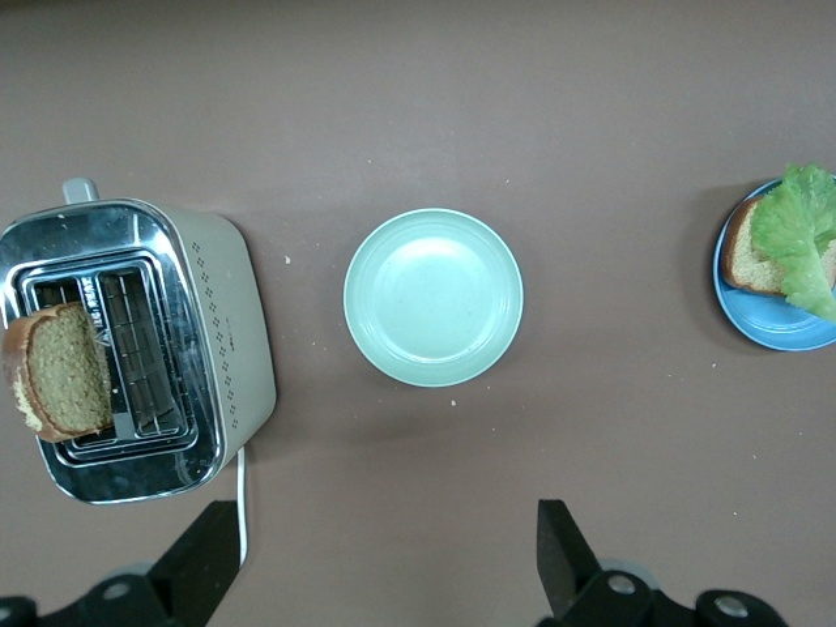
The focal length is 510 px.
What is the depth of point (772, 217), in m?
0.528
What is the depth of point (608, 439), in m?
0.609
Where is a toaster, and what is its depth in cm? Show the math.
Pixel: (161, 277)
Endpoints: (104, 199), (177, 492)
Span in pixels = √((177 − 104)² + (492 − 199)²) = 302 px
Real span ≈ 24.6 cm
Distance from the camera = focal length × real span ÷ span in pixels = 510 × 24.6 ÷ 302 = 41.5 cm
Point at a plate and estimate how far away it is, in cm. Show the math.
Pixel: (434, 281)
Endpoints: (344, 297), (523, 297)
Span in pixels = 523 − 344 = 179 px
Real span ≈ 20.0 cm
Distance from the camera = focal length × real span ÷ span in pixels = 510 × 20.0 ÷ 179 = 57.0 cm
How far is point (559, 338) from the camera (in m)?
0.594
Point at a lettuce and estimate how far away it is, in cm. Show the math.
Pixel: (793, 221)
Endpoints: (793, 165), (793, 305)
Span in pixels = 305 − 165 = 140 px
Real span ≈ 14.8 cm
Distance from the camera = focal length × real span ÷ span in pixels = 510 × 14.8 ÷ 140 = 53.9 cm
